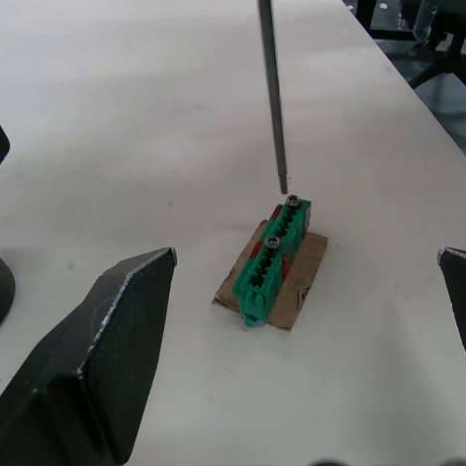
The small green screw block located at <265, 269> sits 5 inches from the camera.
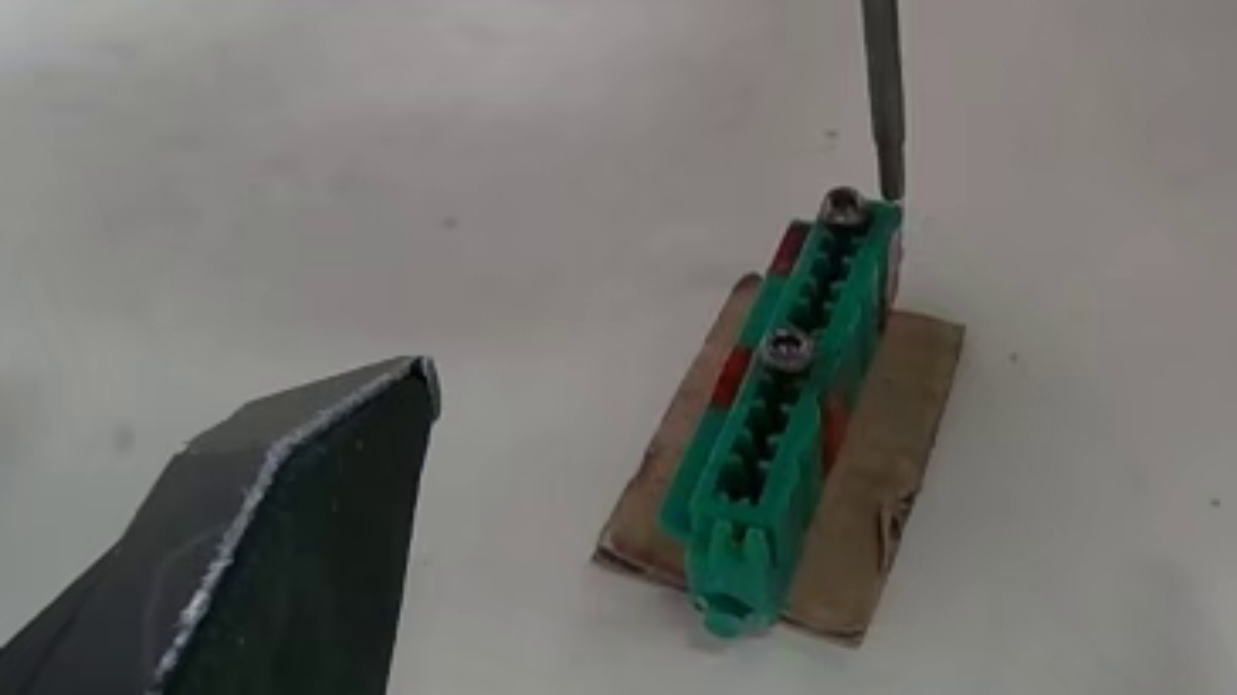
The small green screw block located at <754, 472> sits 5 inches from the camera.
